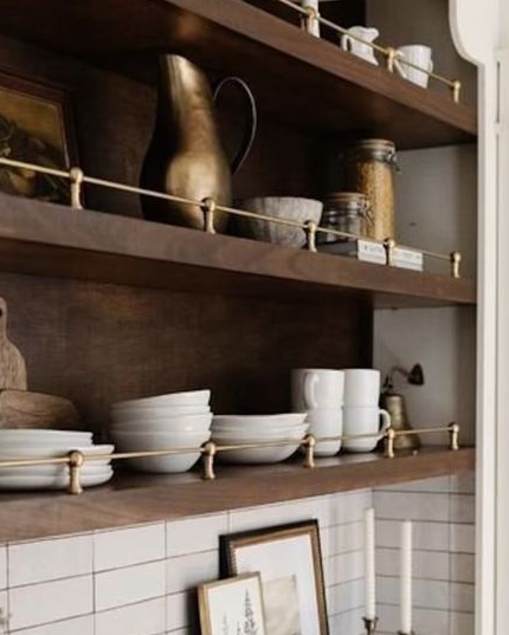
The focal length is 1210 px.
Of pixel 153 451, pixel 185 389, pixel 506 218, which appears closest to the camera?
pixel 153 451

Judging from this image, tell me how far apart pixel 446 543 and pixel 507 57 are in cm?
104

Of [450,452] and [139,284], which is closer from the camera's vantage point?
[139,284]

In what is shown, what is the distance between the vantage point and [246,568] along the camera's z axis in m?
2.25

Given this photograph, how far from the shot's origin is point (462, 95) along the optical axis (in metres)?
2.62

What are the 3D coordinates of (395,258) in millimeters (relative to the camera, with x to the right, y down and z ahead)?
(269, -112, 2321)

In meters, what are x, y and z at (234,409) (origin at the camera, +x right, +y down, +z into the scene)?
(-0.04, 0.17, 2.29)

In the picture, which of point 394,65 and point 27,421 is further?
point 394,65

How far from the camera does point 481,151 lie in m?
2.56

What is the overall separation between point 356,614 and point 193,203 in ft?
4.22

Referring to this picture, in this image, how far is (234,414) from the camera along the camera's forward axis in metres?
2.29

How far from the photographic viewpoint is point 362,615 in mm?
2682

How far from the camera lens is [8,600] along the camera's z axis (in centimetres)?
178

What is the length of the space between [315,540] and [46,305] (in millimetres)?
890

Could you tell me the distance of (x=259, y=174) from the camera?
7.95 feet

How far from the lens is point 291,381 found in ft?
7.20

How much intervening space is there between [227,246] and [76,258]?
25 centimetres

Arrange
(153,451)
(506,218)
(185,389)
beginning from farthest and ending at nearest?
(506,218), (185,389), (153,451)

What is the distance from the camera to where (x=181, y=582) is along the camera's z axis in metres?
2.12

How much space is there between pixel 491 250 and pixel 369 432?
54cm

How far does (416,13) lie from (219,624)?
1.39m

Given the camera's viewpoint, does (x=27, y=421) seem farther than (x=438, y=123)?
No

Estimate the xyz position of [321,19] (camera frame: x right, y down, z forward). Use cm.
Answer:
(11, -51, 211)
